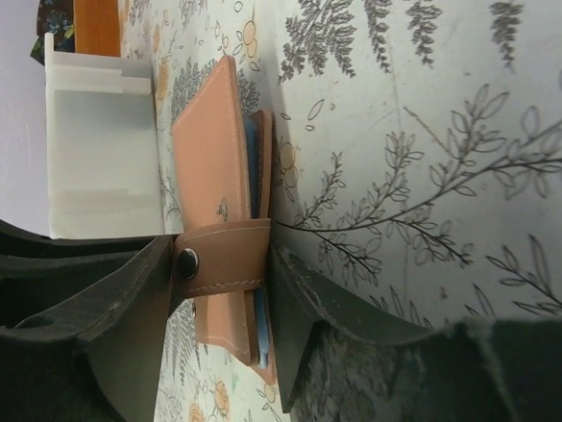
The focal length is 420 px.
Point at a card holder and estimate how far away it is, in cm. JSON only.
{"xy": [223, 242], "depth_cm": 13.4}
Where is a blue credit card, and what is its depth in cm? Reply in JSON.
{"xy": [259, 324], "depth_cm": 14.4}
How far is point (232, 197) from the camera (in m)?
0.144
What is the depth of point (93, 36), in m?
0.460
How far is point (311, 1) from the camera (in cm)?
13.1
